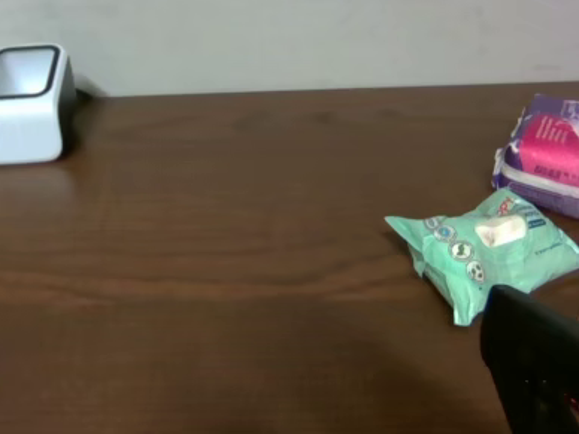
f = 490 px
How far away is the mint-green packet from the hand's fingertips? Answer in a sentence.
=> The gap is 27.4 cm.
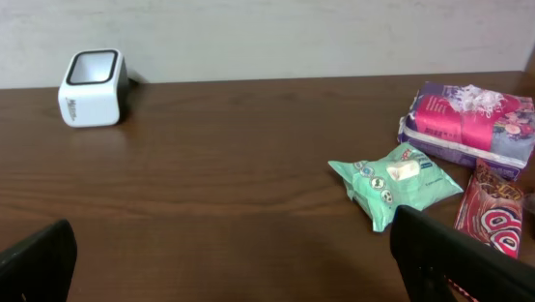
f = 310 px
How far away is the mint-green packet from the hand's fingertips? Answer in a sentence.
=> The gap is 27.4 cm.
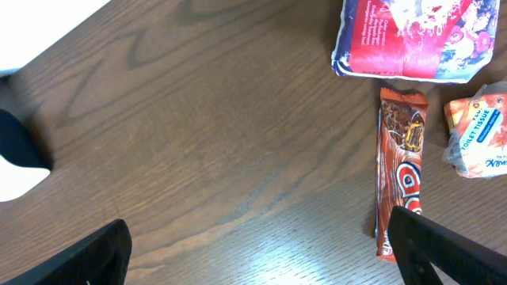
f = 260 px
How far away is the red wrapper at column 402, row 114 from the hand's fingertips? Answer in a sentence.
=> The gap is 24.0 cm.
